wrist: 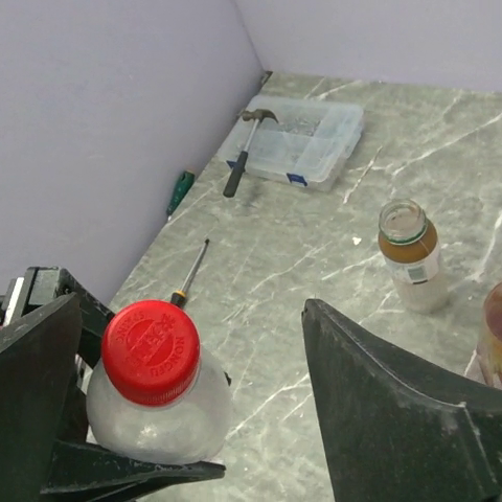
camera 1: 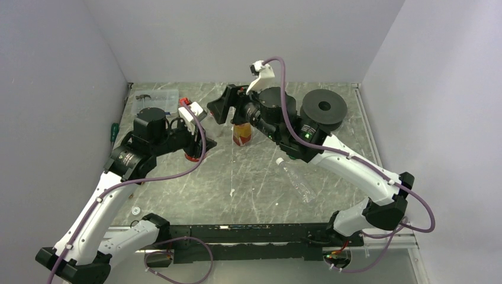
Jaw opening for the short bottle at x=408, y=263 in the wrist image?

5.0 centimeters

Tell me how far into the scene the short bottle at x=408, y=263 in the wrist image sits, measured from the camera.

42.2 centimeters

